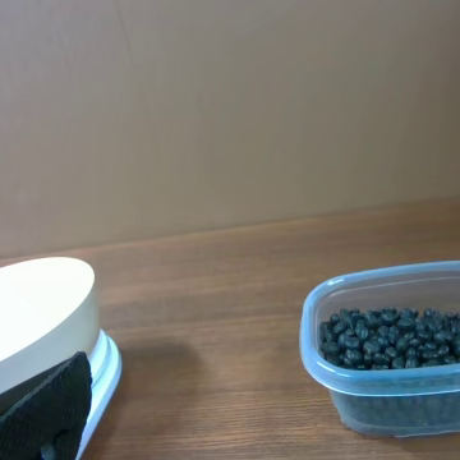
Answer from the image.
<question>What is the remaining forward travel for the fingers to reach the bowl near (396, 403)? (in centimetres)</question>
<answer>The bowl near (396, 403): 11.6 centimetres.</answer>
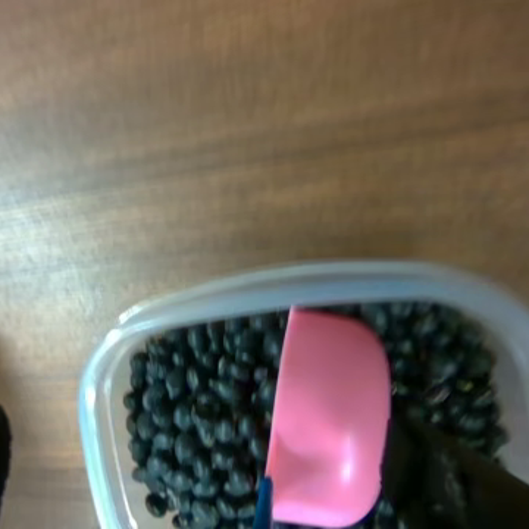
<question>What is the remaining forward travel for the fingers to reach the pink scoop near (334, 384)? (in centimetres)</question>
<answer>The pink scoop near (334, 384): 4.5 centimetres.</answer>
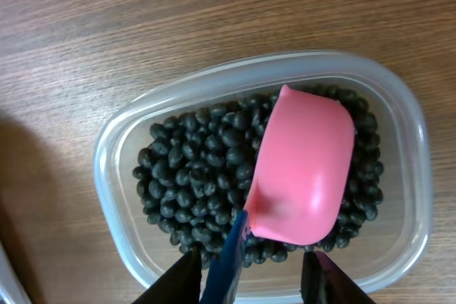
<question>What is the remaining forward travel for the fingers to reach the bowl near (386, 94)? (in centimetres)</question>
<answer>The bowl near (386, 94): 5.1 centimetres.</answer>
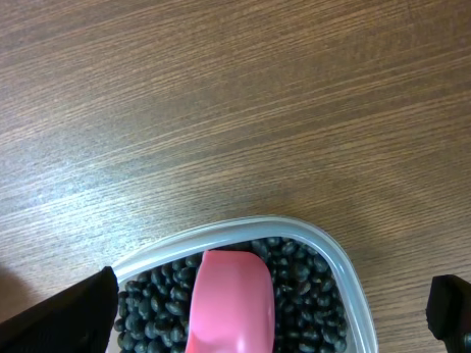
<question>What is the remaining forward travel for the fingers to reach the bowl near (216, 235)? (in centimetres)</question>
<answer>The bowl near (216, 235): 7.3 centimetres.</answer>
